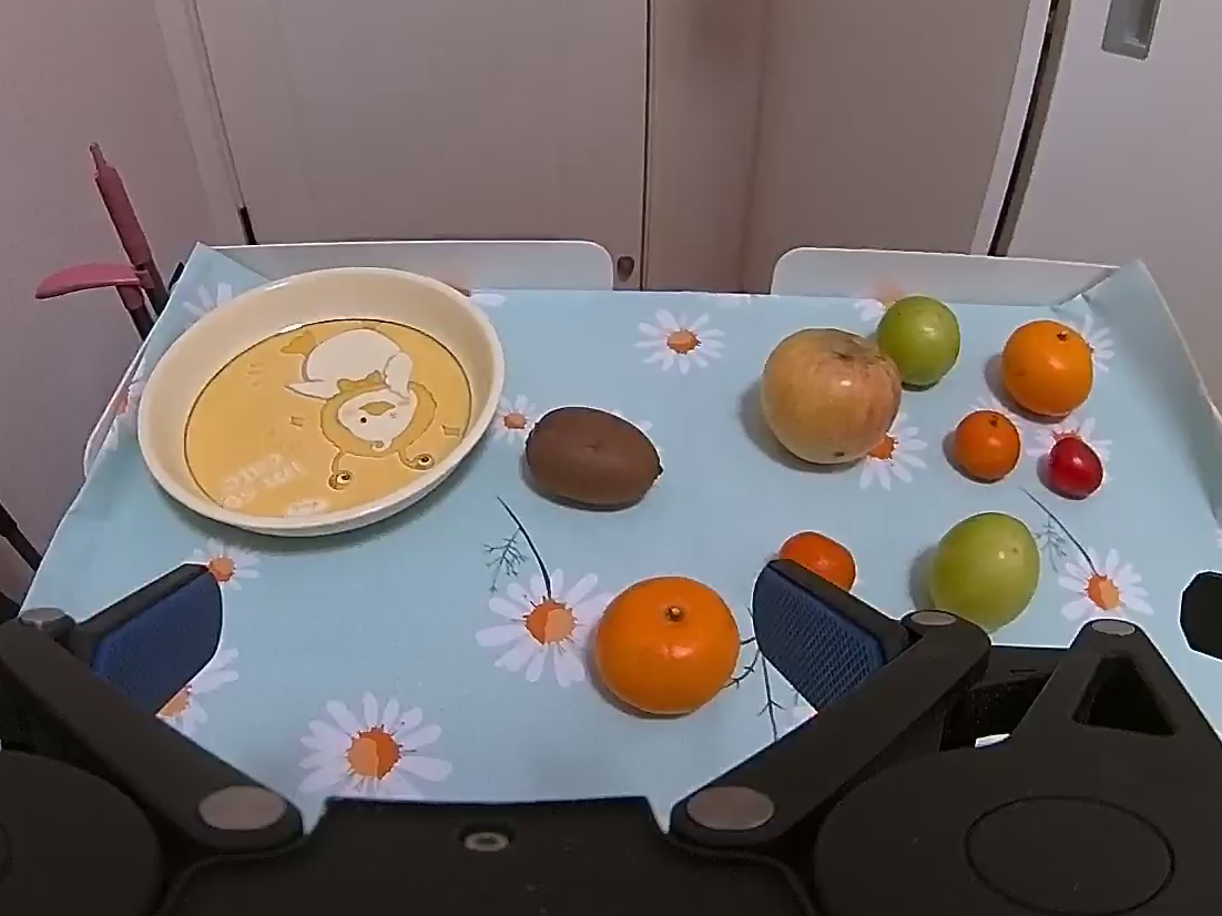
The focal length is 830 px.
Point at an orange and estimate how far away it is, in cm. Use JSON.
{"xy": [666, 638], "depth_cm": 29.8}
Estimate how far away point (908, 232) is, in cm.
67.7
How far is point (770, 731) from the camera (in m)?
0.305
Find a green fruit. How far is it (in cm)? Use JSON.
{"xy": [987, 562], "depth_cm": 30.0}
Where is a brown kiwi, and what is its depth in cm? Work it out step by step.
Pixel: (587, 457)
Edges: (527, 442), (658, 474)
Size in pixels = √((658 − 527)² + (474 − 442)²) = 135 px
Actual size ≈ 6.4 cm
Depth = focal length × actual size ÷ size in pixels = 830 × 6.4 ÷ 135 = 39.3 cm
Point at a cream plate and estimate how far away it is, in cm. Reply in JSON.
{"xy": [316, 401], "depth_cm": 45.8}
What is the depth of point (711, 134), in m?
1.331
